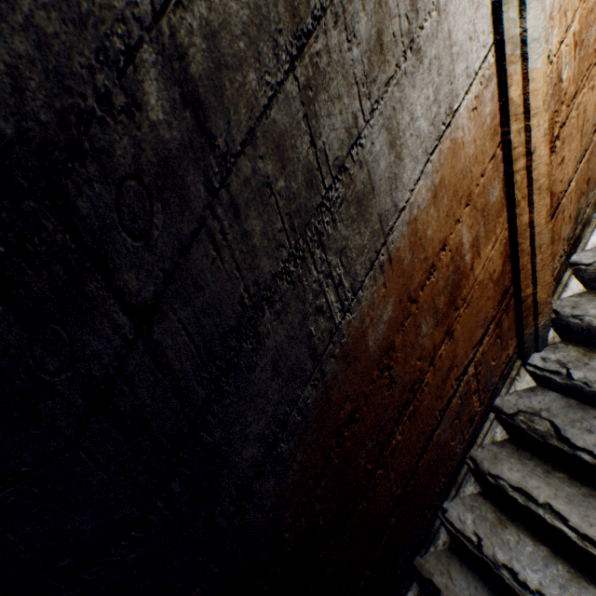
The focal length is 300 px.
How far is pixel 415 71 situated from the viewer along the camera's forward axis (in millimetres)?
951

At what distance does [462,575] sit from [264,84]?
84.2 inches

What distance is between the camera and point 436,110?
3.34 feet

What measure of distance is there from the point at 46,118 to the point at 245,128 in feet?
1.29

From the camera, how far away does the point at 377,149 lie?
94 cm

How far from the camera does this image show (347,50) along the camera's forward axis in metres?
0.83

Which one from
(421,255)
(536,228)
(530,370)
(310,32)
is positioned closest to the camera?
(310,32)

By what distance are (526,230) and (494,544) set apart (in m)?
1.41

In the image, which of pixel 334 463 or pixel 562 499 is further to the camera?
pixel 562 499

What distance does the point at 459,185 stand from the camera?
3.75 ft

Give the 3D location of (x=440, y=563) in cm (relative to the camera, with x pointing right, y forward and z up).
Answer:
(70, 147, -131)

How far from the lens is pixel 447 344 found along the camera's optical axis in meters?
1.30

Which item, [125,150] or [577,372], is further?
[577,372]

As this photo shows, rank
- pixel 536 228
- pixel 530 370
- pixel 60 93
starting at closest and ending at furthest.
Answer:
pixel 60 93 < pixel 536 228 < pixel 530 370

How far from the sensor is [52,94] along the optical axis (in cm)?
49

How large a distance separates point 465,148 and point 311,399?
3.54 ft

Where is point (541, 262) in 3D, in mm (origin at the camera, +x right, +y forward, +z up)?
(1146, 1402, 169)

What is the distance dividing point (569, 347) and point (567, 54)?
1350mm

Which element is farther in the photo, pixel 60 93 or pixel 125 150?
pixel 125 150

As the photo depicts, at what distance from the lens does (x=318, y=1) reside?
751 mm

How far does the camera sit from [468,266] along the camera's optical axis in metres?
1.26

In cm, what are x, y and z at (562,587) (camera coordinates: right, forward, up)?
(102, 116, -112)

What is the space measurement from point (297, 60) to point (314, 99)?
93 millimetres
